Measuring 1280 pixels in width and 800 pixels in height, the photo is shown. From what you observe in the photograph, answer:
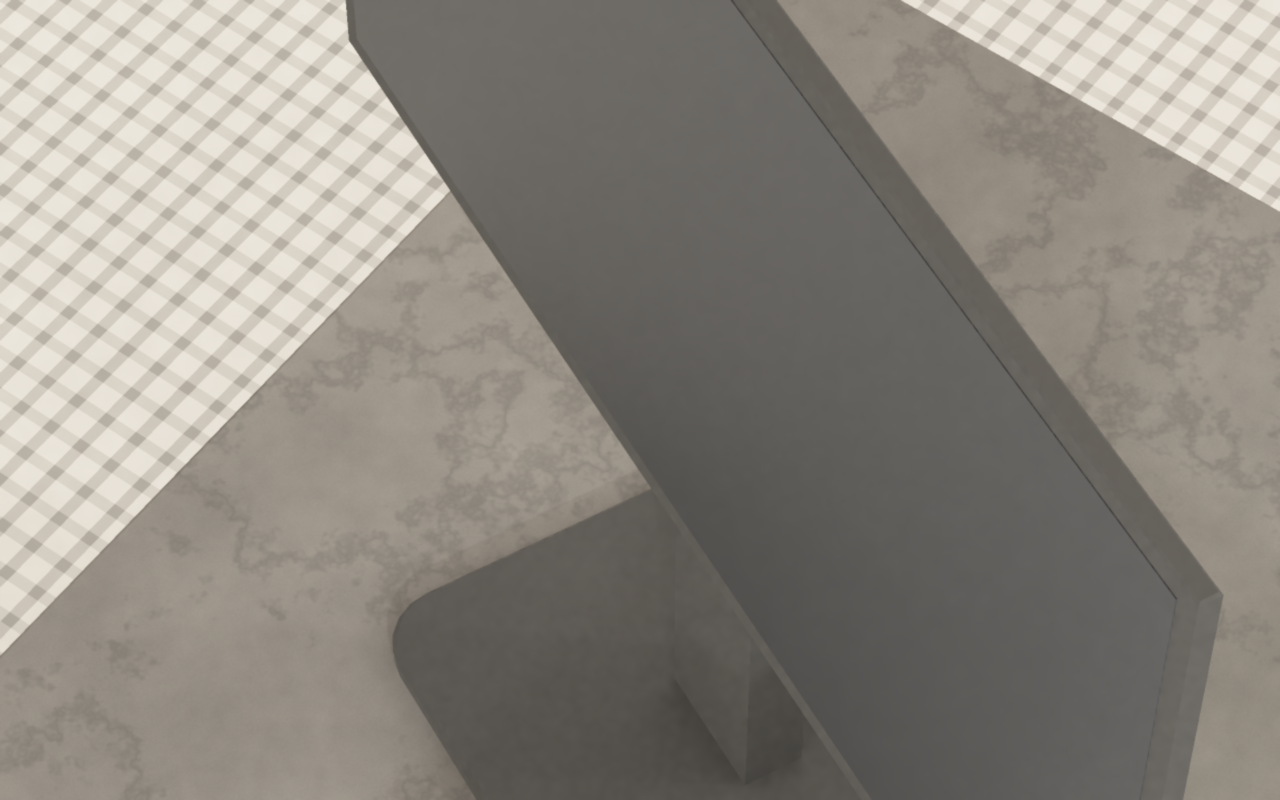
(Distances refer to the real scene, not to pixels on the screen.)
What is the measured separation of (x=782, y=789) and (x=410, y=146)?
3.450 feet

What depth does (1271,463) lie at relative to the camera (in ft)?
5.934

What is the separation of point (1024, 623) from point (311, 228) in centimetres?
138.0

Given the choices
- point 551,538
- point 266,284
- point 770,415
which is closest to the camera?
point 770,415

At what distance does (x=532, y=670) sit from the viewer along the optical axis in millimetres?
1741

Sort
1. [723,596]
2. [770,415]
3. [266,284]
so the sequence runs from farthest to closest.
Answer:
[266,284] > [723,596] > [770,415]

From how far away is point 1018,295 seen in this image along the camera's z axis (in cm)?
185.7

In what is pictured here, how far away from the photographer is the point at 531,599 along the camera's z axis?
1760mm

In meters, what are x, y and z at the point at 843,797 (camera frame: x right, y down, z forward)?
(0.077, 0.151, 1.709)

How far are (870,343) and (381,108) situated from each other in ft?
4.576

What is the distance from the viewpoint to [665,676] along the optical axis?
1.740 m

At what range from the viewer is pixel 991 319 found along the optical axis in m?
1.257

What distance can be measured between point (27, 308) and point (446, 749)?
965 millimetres

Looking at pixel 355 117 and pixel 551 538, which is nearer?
pixel 551 538

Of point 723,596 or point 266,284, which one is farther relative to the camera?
point 266,284

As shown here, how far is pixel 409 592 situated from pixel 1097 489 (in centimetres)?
58.3

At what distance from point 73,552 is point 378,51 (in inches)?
34.59

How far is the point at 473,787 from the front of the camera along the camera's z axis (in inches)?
67.46

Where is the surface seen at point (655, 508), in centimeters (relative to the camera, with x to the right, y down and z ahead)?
(0.6, 4.3, 178.4)

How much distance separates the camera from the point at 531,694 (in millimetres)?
1735

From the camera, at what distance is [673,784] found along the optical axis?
5.617 ft

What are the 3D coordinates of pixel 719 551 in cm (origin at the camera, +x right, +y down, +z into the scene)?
(2.8, 5.3, 158.0)
